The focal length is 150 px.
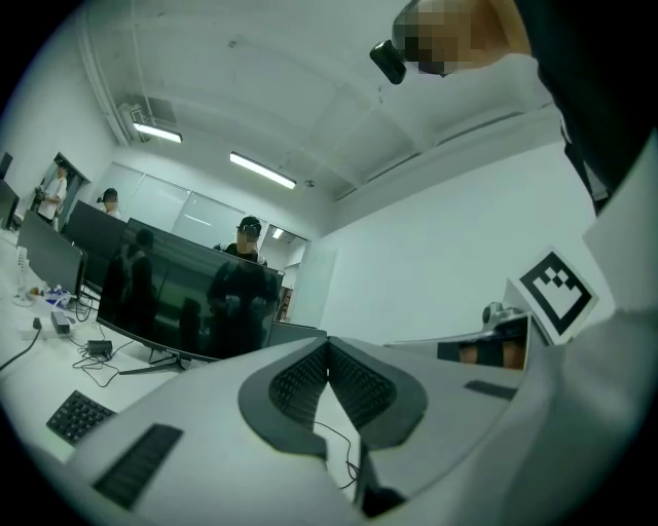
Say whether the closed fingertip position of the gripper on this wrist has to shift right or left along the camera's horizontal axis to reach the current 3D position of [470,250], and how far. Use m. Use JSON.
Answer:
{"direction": "right", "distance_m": 1.115}

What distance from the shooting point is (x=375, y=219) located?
2.05 m

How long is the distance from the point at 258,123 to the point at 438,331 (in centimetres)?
354.2

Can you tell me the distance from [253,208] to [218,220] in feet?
2.28

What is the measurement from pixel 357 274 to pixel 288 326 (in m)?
1.49

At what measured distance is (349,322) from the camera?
1.87 meters

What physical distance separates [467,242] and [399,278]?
0.71 m

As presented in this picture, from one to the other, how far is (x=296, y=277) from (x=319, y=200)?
1835mm

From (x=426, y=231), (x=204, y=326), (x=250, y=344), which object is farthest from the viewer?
(x=426, y=231)

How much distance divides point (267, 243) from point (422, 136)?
10.813ft

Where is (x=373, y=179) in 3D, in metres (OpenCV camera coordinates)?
(0.825, -1.522, 2.597)

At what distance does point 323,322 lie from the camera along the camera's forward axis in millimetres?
2293

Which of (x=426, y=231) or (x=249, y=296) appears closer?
(x=249, y=296)

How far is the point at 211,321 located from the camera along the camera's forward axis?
411 mm

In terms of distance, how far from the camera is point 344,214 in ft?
10.55

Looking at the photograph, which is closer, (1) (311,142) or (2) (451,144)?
(2) (451,144)

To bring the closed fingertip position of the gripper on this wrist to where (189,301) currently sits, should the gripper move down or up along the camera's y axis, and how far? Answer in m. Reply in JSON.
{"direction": "down", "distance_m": 0.072}

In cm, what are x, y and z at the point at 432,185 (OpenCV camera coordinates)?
(131.3, -97.1, 163.8)

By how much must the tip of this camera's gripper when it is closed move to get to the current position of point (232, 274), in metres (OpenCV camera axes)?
(-0.335, -0.009, 0.369)

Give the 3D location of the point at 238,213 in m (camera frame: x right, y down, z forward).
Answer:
(-1.705, -0.915, 2.603)

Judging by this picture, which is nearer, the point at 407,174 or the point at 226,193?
the point at 407,174

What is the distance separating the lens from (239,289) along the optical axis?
0.48 meters

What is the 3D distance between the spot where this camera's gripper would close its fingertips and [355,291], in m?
1.91

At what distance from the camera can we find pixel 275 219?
9.695 ft

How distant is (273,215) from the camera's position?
2.95 meters

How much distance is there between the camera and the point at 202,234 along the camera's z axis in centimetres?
227.3

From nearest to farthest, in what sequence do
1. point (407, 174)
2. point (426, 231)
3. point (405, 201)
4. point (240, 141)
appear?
point (426, 231)
point (405, 201)
point (407, 174)
point (240, 141)
